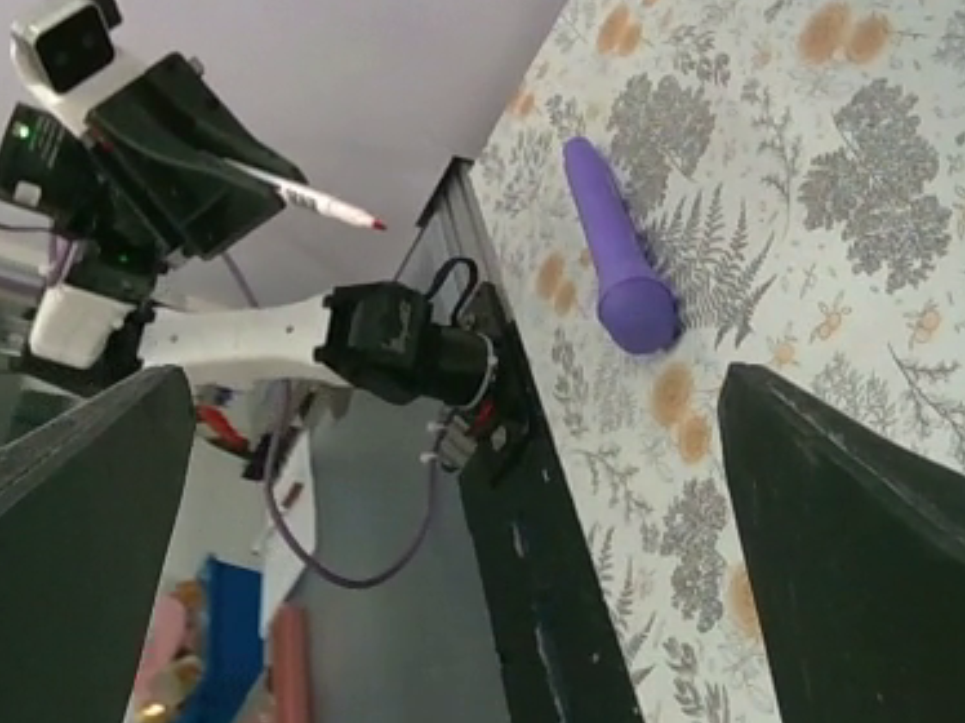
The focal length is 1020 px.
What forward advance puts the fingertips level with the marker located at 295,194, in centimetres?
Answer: 25.0 cm
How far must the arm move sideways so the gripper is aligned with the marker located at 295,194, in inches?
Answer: Left by 3.2 in
